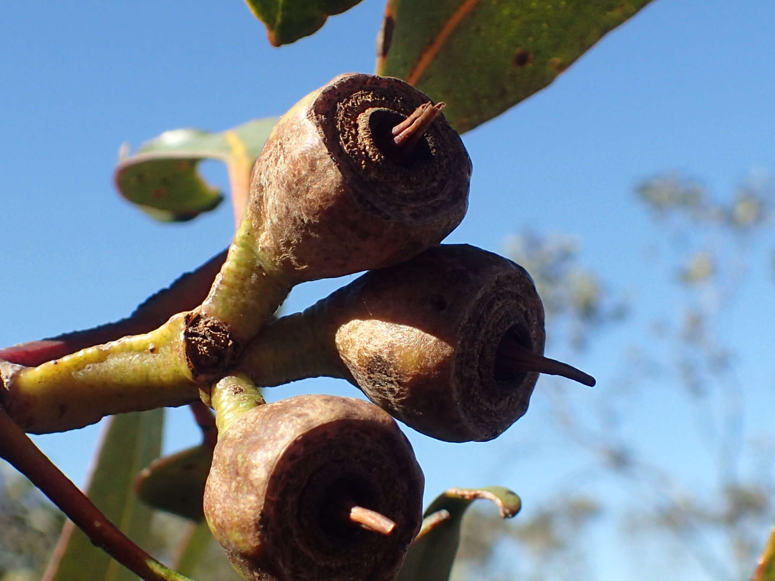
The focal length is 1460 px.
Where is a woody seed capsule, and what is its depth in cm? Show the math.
Location: (315, 498)
Edges: (214, 459), (415, 534)
Apparent size = sqrt((415 - 214)^2 + (534 - 459)^2) = 215 px
Real size: about 1.3 cm
Distance = focal length * real size / apparent size = 1460 * 1.3 / 215 = 8.8 cm
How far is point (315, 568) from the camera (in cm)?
9.1
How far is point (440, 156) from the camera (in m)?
0.097
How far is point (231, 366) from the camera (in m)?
0.100
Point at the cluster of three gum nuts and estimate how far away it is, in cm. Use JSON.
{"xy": [367, 331], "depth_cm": 9.6}
